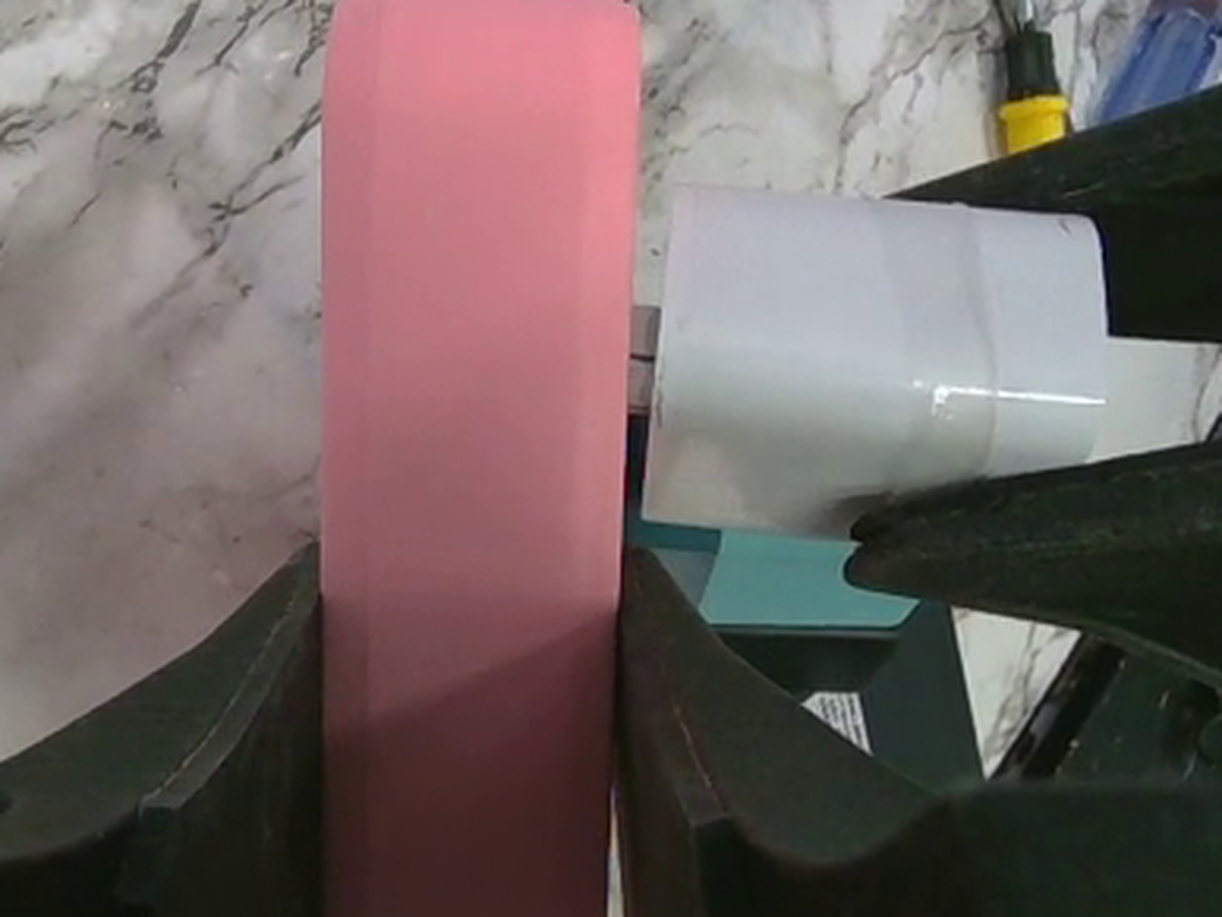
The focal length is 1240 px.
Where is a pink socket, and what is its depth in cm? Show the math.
Location: (477, 278)
Endpoints: (323, 569), (619, 580)
Size in pixels = √((619 - 323)² + (580 - 569)²) = 296 px
True size ≈ 2.9 cm
Distance from the camera = focal length × true size / size in pixels = 1240 × 2.9 / 296 = 12.1 cm
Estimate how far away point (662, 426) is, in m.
0.12
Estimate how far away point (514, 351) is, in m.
0.12
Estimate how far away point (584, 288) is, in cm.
11.8
